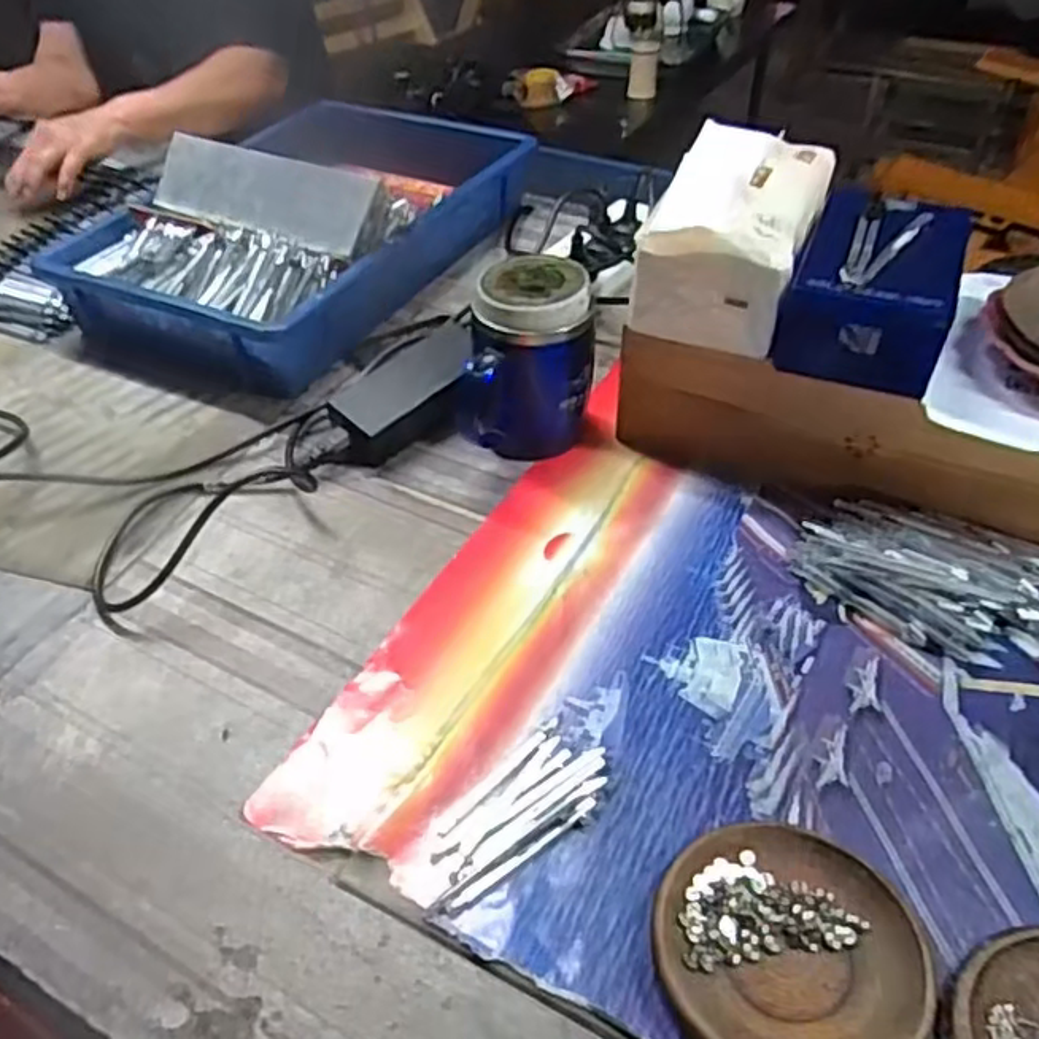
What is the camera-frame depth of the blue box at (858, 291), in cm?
56.9
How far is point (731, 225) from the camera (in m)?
0.558
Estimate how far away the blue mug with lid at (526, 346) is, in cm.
63.9
